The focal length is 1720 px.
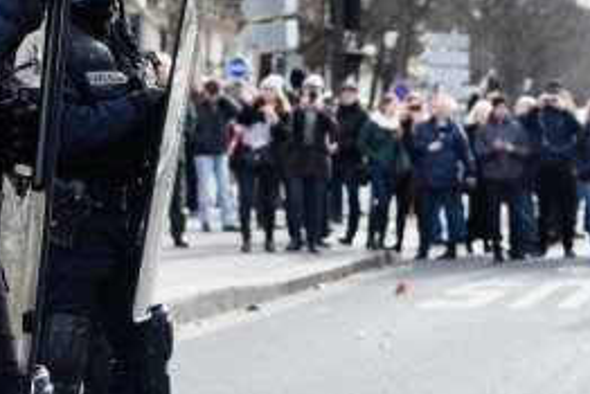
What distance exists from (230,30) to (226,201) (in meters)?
44.9

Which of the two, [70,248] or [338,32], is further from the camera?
[338,32]

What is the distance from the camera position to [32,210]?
4.37 metres

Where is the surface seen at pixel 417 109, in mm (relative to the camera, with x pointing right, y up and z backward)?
(1353, 970, -18958)

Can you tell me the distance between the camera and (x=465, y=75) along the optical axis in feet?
89.6

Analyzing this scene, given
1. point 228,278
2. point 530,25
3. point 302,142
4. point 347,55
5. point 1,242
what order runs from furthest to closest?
point 530,25 > point 347,55 > point 302,142 > point 228,278 > point 1,242

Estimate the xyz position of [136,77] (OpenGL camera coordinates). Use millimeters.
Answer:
(-495, 374, -5435)

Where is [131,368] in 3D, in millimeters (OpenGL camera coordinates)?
(-525, -553, -5620)

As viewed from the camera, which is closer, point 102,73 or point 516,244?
point 102,73

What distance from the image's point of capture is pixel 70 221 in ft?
18.0

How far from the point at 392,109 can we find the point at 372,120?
0.36m

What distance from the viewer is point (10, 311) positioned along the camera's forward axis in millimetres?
4091

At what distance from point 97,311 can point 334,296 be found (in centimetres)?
822

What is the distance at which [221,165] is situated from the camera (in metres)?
19.1

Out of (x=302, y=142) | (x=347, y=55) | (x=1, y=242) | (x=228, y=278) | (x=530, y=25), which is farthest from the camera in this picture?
(x=530, y=25)

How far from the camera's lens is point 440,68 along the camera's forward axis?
27.5 meters

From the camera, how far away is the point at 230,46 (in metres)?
64.4

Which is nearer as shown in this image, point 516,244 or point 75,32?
point 75,32

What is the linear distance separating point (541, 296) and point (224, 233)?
731cm

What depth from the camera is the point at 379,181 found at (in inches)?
731

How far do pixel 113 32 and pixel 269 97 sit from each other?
42.2 ft

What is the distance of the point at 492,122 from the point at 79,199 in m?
13.3

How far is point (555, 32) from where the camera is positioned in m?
64.1
